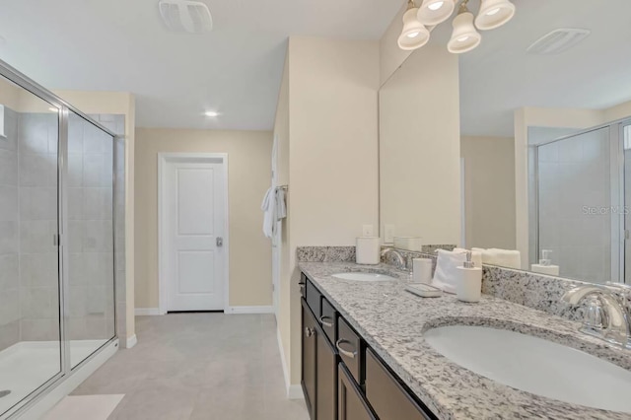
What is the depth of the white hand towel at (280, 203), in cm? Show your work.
Edge pixels: (279, 186), (280, 220)
Physical span ~ 24.1 cm
Span in the image = sqrt((280 - 279)**2 + (220 - 186)**2) = 34 px
Focal length ~ 330 px
Distance = focal length * physical span / span in the image = 330 * 24.1 / 34 = 233.9 cm
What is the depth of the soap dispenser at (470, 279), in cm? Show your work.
Edge pixels: (470, 250), (467, 302)
Physical span ~ 17.8 cm
Span in the image = sqrt((470 - 467)**2 + (302 - 250)**2) = 52 px
Distance = focal length * physical span / span in the image = 330 * 17.8 / 52 = 113.0 cm
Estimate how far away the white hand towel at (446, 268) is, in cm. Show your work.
Edge pixels: (458, 249), (451, 293)
Physical span ~ 17.8 cm
Span in the image = sqrt((458 - 451)**2 + (293 - 249)**2) = 45 px
Distance = focal length * physical span / span in the image = 330 * 17.8 / 45 = 130.5 cm
